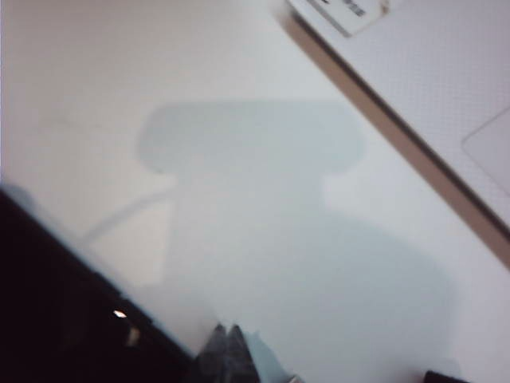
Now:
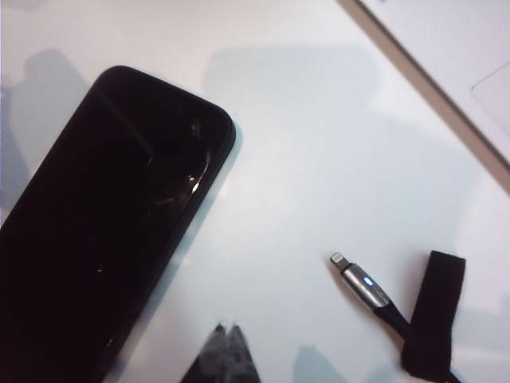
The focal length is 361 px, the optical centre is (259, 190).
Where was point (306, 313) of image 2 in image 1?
out of view
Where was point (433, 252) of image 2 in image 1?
[429, 373]
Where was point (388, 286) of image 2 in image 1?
out of view
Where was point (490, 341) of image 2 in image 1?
out of view
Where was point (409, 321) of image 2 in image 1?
out of view
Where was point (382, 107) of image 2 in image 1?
[349, 165]
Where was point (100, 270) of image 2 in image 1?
out of view
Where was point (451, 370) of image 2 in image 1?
out of view
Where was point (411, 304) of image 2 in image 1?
out of view
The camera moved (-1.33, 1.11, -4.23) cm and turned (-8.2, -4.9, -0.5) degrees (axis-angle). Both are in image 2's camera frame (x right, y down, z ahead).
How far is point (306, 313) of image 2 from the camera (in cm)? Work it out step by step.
Match in image 1: out of view, so can't triangulate
Estimated depth ≈ 15.2 cm
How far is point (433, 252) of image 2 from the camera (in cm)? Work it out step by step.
Match in image 1: (429, 373)
Lens distortion: small
Without the rotation = (429, 373) rotated by (8.2, 4.9, 0.5) degrees = (455, 320)
Shift in y = 320 - 252 = 68 px
Pixels from centre = 320 - 190 = 130 px
Depth = (focal length × move down - pixels from centre × move ahead) / shift = (361 × 1.11 - 130 × (-4.23)) / 68 = (400.71 - (-549.9)) / 68 = 950.61 / 68 = 14.0 cm
